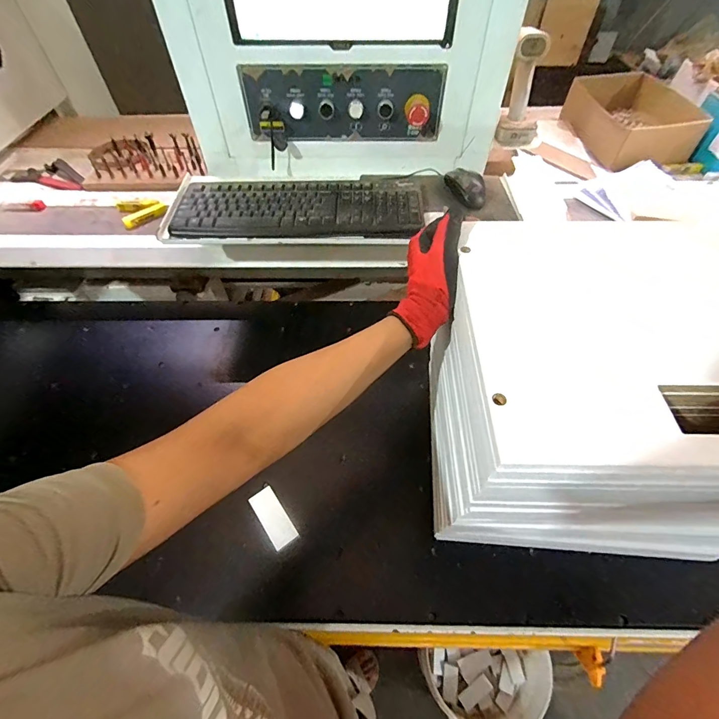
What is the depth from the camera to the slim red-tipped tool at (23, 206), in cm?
87.3
